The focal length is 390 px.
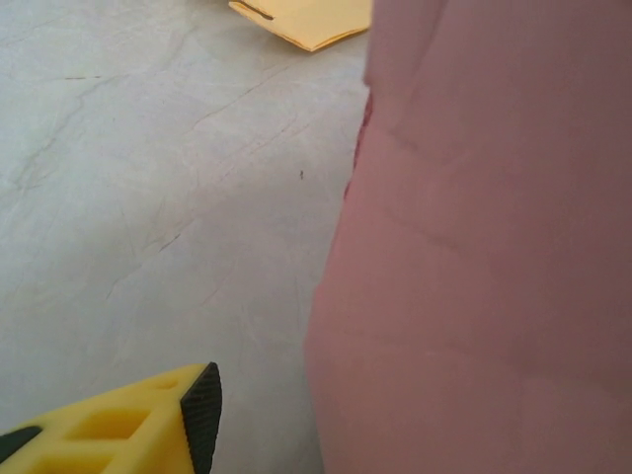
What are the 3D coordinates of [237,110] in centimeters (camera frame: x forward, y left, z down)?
(17.6, 3.3, -5.8)

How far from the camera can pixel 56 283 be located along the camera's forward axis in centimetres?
13.3

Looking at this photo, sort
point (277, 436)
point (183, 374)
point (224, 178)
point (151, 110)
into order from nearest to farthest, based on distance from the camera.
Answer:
point (183, 374)
point (277, 436)
point (224, 178)
point (151, 110)

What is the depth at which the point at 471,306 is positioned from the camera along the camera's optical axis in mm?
88

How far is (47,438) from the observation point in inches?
2.33

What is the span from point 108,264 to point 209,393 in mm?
77

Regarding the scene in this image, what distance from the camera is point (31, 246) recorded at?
140 millimetres

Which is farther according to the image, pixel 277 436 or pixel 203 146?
pixel 203 146

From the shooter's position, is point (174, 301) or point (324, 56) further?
point (324, 56)

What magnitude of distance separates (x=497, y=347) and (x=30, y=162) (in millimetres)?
186

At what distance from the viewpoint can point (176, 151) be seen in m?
0.163

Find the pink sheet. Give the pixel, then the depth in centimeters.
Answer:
(474, 247), 9.0 centimeters

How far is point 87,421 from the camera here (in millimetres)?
65

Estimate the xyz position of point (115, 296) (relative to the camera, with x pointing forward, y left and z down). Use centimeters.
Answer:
(13.0, 6.6, 2.0)

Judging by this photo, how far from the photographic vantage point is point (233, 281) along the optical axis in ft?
0.432

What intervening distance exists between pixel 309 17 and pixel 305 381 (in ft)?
0.609

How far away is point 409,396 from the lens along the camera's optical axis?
0.088 metres

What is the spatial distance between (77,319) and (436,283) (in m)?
0.113
